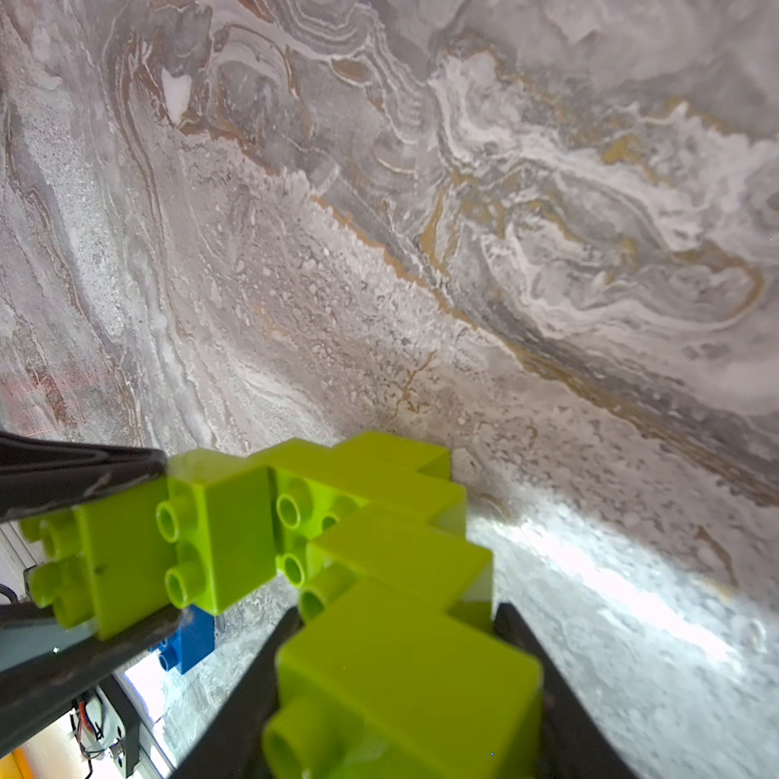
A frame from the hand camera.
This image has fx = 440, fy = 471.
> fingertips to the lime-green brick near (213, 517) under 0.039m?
no
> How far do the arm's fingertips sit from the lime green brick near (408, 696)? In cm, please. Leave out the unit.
3.9
